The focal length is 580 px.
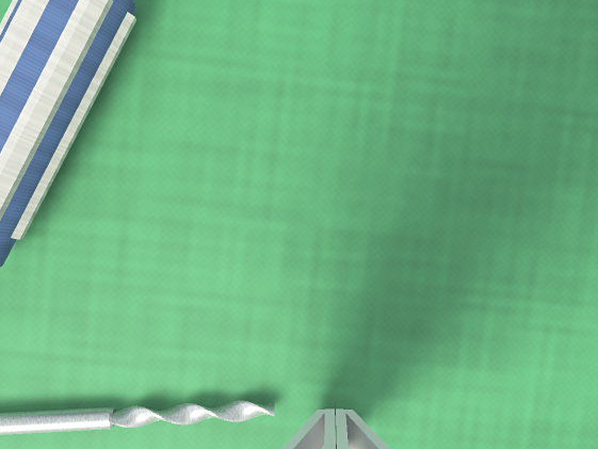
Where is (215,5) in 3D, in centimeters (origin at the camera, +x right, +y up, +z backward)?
(-1.8, 4.7, -12.7)

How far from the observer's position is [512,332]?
134mm

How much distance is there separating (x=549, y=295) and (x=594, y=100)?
4.5 cm

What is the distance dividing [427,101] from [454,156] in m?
0.014

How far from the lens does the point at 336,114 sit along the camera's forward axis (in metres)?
0.129

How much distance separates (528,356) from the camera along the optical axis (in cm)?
13.4

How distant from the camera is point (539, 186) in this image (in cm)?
13.1

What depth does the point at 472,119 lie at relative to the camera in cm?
13.0

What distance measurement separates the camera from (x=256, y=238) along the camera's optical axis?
0.131m

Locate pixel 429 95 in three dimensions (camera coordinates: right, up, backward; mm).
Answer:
(29, 29, -129)

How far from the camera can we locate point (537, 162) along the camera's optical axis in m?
0.131

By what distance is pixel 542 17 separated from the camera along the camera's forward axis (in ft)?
0.421

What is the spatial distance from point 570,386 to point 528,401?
0.035 ft

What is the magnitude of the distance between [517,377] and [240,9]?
0.341ft

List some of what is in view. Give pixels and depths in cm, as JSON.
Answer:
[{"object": "screwdriver", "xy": [23, 110], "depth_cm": 10.9}]
